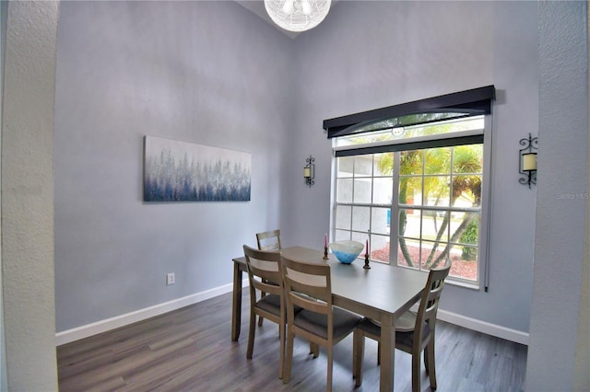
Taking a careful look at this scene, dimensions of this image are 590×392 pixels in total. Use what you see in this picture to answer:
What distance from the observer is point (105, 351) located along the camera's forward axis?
2.13 meters

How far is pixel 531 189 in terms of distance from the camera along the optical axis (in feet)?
7.63

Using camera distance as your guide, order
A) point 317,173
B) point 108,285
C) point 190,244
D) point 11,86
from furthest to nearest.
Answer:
point 317,173 → point 190,244 → point 108,285 → point 11,86

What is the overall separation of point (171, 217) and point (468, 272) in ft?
10.8

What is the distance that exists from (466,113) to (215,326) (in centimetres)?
339

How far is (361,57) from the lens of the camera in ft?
11.4

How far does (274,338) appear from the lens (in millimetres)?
2367

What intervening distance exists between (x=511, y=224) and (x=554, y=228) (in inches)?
76.5

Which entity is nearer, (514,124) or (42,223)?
(42,223)

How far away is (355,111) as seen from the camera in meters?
3.54

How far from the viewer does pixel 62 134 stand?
2.17m

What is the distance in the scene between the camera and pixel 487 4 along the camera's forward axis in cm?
255

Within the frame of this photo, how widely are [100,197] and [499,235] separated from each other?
3.83 meters

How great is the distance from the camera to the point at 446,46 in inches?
110

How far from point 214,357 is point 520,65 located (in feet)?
12.3

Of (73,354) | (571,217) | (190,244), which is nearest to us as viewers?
(571,217)

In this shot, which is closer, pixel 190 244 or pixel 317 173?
pixel 190 244

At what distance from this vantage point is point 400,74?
3.12 m

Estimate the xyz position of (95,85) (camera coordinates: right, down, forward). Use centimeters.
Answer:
(-183, -102, 234)

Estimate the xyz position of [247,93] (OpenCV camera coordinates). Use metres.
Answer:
(-0.67, -1.46, 3.62)

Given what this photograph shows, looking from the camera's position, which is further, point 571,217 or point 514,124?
point 514,124

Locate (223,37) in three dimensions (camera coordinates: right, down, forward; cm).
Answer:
(-93, -207, 332)

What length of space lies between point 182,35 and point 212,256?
2.65 m
